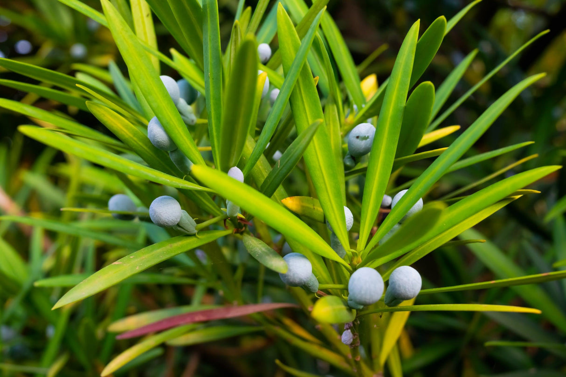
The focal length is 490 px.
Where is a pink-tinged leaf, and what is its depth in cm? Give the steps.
Pixel: (203, 318)
Endpoints: (118, 336), (294, 304)
Size in the image = sqrt((294 - 118)^2 + (336 - 304)^2) = 179 px
Real size ≈ 7.0 cm
Depth = focal length * real size / size in the image = 490 * 7.0 / 179 = 19.2 cm
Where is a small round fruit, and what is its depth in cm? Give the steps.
Pixel: (365, 286)
Endpoints: (357, 304), (373, 269)
Size in the image = sqrt((373 - 357)^2 + (304 - 269)^2) = 38 px
Real size ≈ 1.0 cm
Depth = focal length * real size / size in the image = 490 * 1.0 / 38 = 12.9 cm
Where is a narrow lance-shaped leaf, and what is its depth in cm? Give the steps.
Pixel: (320, 139)
Endpoints: (279, 3), (341, 259)
Size in the image = sqrt((341 - 279)^2 + (259 - 3)^2) = 263 px
Real size ≈ 7.9 cm
Depth = focal length * real size / size in the image = 490 * 7.9 / 263 = 14.7 cm
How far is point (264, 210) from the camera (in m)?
0.121
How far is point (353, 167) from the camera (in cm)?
17.7
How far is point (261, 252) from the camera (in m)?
0.140
